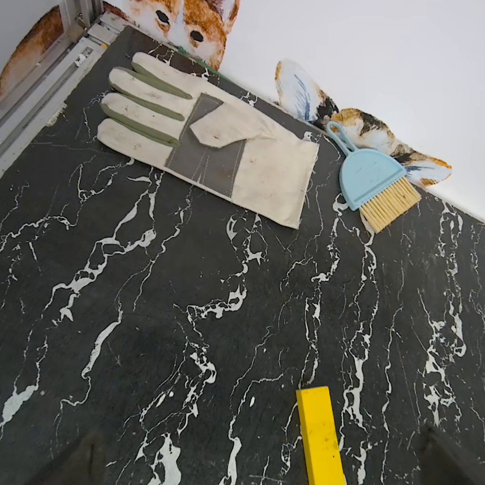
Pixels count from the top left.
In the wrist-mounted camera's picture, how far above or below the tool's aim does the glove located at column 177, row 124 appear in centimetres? In the end effector frame, the vertical misalignment between the approach axis and the glove located at column 177, row 124 is 5.5 centimeters up.
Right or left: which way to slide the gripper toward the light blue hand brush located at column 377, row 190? The light blue hand brush located at column 377, row 190 is positioned to the gripper's right.
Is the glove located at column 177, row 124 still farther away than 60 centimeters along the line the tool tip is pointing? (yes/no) no
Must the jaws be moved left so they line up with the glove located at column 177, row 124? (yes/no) yes
